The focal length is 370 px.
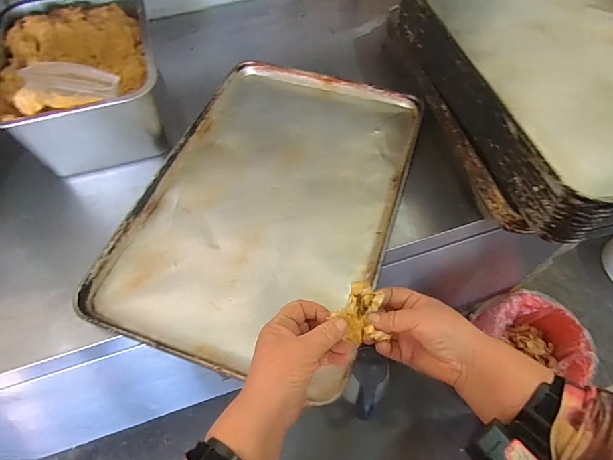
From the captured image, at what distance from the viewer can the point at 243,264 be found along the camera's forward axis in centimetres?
58.3

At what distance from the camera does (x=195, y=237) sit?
23.74 inches

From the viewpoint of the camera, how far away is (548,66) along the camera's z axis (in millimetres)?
595

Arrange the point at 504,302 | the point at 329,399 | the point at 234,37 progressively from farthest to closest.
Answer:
the point at 504,302 > the point at 234,37 > the point at 329,399

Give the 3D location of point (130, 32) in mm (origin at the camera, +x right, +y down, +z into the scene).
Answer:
(-333, -372, 709)

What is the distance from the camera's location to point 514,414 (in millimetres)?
305

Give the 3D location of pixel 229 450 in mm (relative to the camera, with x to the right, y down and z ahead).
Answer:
(-59, 169, 282)

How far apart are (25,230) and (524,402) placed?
2.488 feet

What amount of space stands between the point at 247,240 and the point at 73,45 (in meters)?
0.500

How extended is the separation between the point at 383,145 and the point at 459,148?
133mm

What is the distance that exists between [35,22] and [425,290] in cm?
126.0

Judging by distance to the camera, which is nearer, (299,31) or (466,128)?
(466,128)

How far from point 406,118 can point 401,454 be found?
1.001m

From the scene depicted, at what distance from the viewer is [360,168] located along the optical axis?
689 millimetres

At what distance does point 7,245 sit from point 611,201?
34.01 inches

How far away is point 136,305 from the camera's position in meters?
0.550

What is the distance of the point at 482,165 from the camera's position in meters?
0.608

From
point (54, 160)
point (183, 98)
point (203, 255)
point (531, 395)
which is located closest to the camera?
point (531, 395)

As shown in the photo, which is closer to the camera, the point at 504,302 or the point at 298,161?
the point at 298,161

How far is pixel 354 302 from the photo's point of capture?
38.2cm

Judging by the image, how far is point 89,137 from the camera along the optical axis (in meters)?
0.639

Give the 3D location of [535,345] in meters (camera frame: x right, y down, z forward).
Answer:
(0.704, 0.358, 1.150)

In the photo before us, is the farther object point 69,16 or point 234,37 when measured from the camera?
point 234,37
